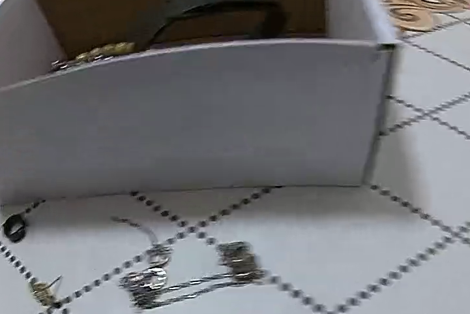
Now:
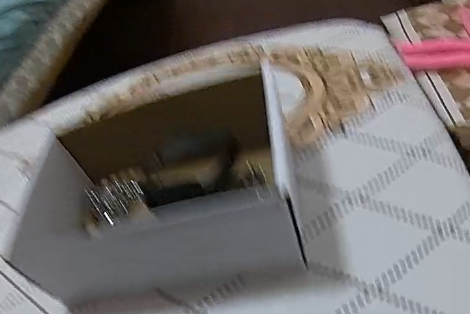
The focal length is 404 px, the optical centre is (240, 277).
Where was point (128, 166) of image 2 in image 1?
[117, 41]
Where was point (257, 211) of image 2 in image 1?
[338, 75]
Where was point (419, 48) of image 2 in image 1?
hidden
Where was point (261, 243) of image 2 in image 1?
[318, 135]
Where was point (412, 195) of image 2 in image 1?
out of view
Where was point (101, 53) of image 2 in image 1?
out of view
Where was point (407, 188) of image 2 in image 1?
out of view
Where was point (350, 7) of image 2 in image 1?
out of view
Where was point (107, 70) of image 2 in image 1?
out of view
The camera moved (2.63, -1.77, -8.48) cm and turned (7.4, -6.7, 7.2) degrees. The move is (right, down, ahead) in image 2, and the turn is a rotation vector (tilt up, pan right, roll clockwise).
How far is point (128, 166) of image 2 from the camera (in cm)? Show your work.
In image 1: (117, 41)
Lens distortion: too large to triangulate
Depth: about 31.4 cm
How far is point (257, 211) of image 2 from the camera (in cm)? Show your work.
In image 1: (338, 75)
Lens distortion: too large to triangulate
Depth: about 19.4 cm
